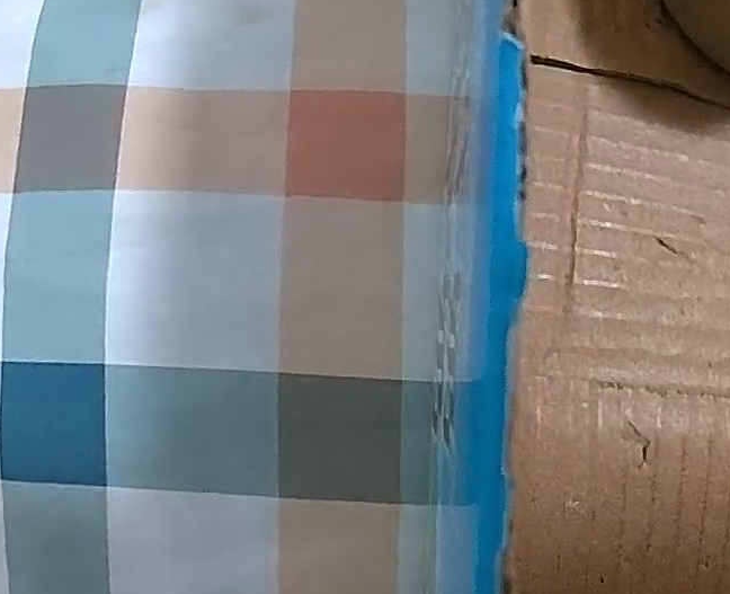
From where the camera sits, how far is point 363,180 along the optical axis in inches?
7.52

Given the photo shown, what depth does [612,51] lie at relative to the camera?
0.178 meters

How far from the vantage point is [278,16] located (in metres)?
0.193

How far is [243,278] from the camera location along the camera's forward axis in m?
0.186

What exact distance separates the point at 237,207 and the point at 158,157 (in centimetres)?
2.7

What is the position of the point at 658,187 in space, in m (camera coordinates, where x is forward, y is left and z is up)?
(0.172, -0.077, 0.032)

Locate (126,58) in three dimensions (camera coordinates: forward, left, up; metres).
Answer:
(0.186, 0.069, 0.072)

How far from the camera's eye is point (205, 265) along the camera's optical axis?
0.185 metres

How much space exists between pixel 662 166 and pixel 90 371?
16.4cm

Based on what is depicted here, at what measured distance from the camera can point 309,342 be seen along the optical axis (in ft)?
0.609

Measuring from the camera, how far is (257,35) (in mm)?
192

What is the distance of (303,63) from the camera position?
0.194 meters

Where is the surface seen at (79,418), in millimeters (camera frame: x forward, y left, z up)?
(179, 80, -30)

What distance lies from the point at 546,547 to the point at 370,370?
66 mm

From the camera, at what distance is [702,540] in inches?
6.27

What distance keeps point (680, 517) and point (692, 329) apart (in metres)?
0.050

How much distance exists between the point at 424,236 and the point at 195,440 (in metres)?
0.083

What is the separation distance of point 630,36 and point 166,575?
20.0cm
